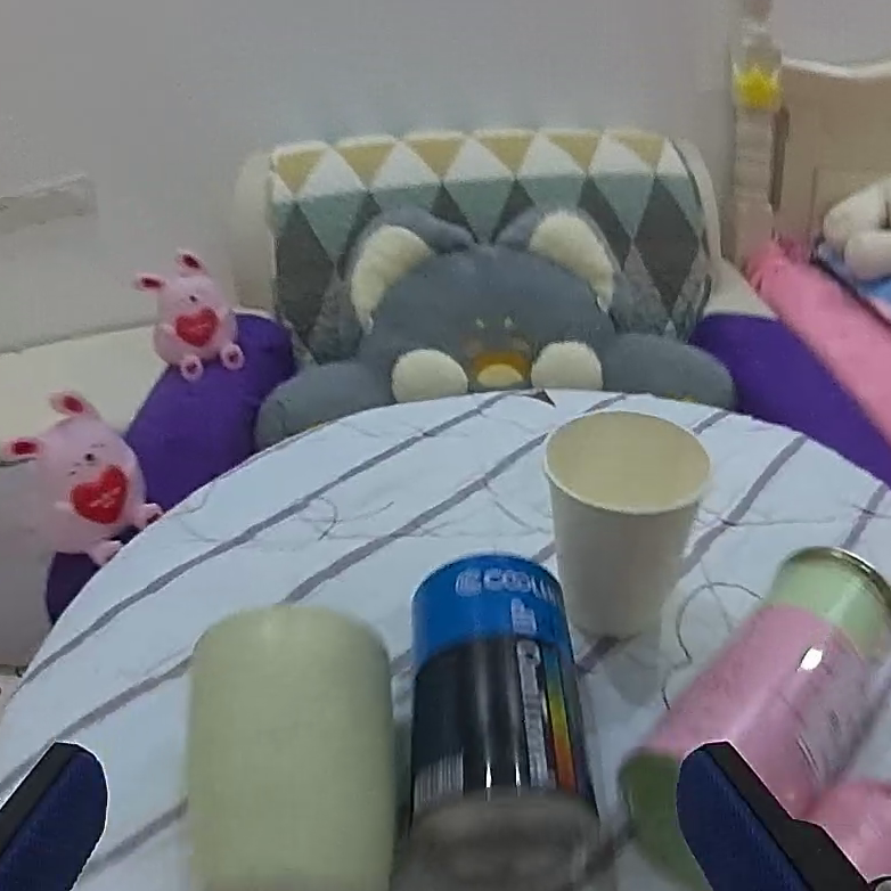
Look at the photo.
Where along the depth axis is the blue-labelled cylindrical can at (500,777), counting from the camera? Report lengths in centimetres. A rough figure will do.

Maybe 21 cm.

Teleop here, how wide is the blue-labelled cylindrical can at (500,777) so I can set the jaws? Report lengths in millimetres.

59 mm

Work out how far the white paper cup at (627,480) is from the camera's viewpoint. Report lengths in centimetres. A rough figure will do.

About 28 cm from the camera.

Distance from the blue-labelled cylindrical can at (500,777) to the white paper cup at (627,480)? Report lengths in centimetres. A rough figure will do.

Approximately 14 cm.

